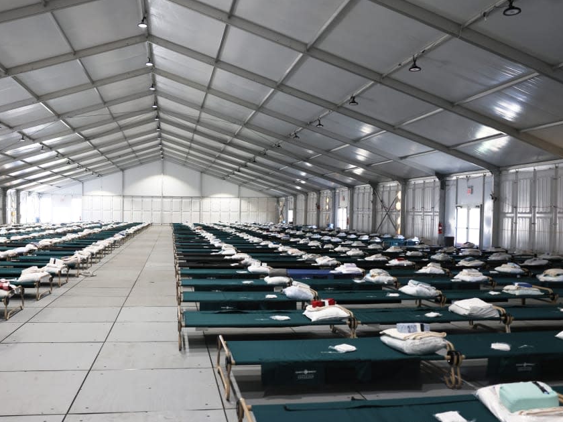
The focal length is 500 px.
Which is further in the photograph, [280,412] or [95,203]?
[95,203]

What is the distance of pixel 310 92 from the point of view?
18652 millimetres

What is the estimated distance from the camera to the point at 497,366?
5.65 m

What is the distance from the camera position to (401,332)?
225 inches

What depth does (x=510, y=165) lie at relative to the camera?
21.0 metres

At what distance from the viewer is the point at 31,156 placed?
33203mm

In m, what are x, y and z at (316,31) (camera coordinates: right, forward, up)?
(0.93, 13.43, 4.77)

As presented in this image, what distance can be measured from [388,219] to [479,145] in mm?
13937

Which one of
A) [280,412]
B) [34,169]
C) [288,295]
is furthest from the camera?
[34,169]

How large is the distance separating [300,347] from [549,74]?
31.5 ft

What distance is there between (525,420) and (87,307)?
8417 mm

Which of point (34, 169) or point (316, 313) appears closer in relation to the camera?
point (316, 313)

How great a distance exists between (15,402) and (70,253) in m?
12.8

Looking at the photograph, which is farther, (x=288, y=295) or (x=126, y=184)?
(x=126, y=184)

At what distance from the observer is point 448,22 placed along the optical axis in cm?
1108

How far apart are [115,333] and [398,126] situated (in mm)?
14586

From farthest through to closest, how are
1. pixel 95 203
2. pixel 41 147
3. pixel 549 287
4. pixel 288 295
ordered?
pixel 95 203 → pixel 41 147 → pixel 549 287 → pixel 288 295

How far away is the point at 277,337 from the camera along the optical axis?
766 centimetres

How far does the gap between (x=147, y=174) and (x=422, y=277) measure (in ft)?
154

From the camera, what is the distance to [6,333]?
7662 millimetres

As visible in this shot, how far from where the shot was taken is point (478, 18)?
1066cm

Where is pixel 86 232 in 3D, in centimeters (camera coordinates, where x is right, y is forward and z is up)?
(-1103, 2826, -124)

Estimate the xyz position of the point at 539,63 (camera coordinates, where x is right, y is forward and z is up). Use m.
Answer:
(5.89, 11.61, 3.35)
